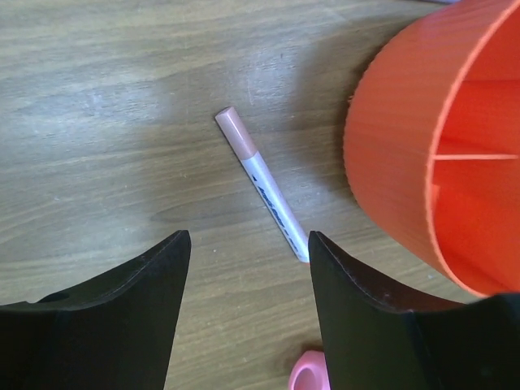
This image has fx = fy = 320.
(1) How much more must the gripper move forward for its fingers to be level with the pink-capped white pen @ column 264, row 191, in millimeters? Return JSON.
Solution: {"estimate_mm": 51}
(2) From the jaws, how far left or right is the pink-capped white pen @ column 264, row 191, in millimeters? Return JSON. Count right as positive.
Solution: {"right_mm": 8}
